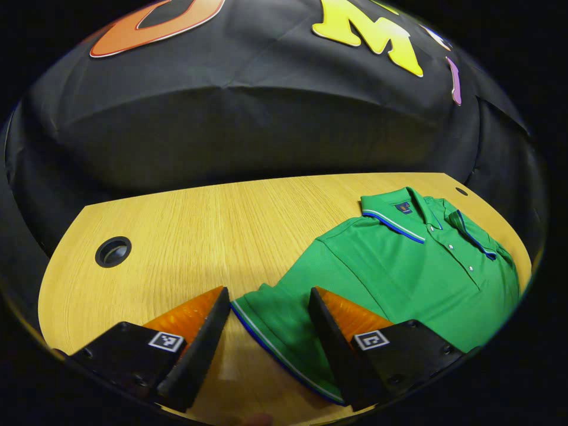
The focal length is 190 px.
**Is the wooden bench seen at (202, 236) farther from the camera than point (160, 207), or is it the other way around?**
point (160, 207)

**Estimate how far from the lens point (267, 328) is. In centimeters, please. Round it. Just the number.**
12

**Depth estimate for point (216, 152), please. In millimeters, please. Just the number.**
280

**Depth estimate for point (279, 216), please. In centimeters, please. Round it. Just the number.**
23

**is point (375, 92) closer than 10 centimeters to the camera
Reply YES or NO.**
NO

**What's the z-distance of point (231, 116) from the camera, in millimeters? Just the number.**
248

